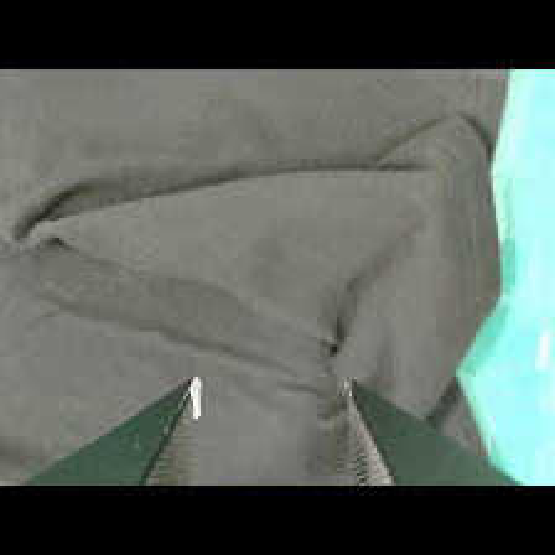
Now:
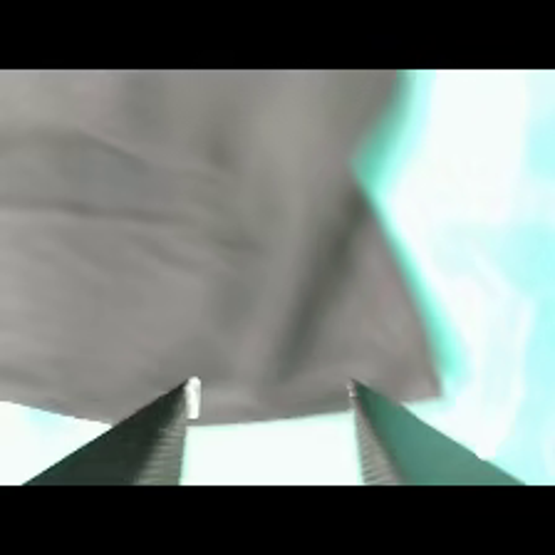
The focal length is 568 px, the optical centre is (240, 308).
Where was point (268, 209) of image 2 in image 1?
[373, 371]
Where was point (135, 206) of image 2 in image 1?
[243, 342]
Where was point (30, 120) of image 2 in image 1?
[160, 249]
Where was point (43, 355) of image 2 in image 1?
hidden
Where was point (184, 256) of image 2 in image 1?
[282, 396]
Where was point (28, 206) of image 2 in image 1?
[139, 322]
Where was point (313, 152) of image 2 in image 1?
[424, 332]
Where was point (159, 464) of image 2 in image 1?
on the gripper
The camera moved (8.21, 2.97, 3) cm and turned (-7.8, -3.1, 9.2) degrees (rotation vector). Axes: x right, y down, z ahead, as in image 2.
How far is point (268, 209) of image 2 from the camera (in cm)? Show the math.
Same point in image 1: (373, 371)
Lens distortion: small
Corrected for the turn = (373, 371) rotated by (7.8, 3.1, -9.2) degrees = (408, 269)
Parallax in x = 408 − 268 = 140 px
Pixels from centre = 408 − 240 = 168 px
Depth = (focal length × move right − pixels from centre × move ahead) ÷ parallax = (568 × 8.21 − 168 × 3) ÷ 140 = (4663.28 − 504) ÷ 140 = 4159.28 ÷ 140 = 29.7 cm
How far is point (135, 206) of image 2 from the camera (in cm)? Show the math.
Same point in image 1: (243, 342)
Lens distortion: small
Corrected for the turn = (243, 342) rotated by (7.8, 3.1, -9.2) degrees = (273, 261)
Parallax in x = 273 − 135 = 138 px
Pixels from centre = 273 − 240 = 33 px
Depth = (focal length × move right − pixels from centre × move ahead) ÷ parallax = (568 × 8.21 − 33 × 3) ÷ 138 = (4663.28 − 99) ÷ 138 = 4564.28 ÷ 138 = 33.1 cm
